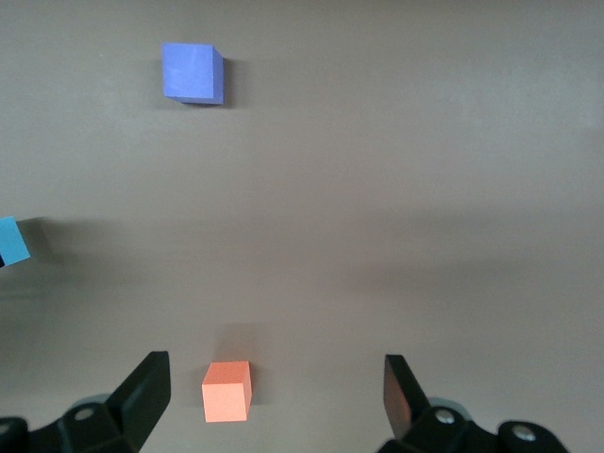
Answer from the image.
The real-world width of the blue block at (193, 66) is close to 2.8 inches.
